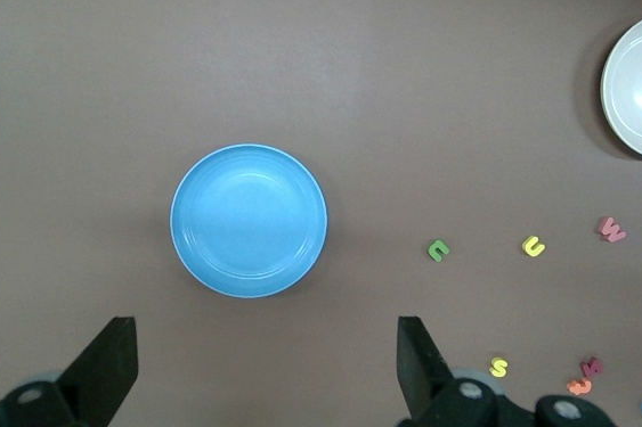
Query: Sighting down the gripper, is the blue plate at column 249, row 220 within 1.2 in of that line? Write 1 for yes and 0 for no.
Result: 0
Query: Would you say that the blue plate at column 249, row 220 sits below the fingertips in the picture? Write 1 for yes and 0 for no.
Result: 0.
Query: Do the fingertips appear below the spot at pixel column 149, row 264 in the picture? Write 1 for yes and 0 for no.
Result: 1.
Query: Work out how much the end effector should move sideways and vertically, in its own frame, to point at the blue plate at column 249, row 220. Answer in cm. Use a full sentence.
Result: In the gripper's own frame, pointing the fingers straight at the blue plate at column 249, row 220 calls for a shift of 5.2 cm left and 5.5 cm down.
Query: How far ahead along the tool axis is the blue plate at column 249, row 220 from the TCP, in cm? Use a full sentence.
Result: The forward offset of the blue plate at column 249, row 220 from the gripper's fingertips along the gripper's pointing direction is 41.2 cm.
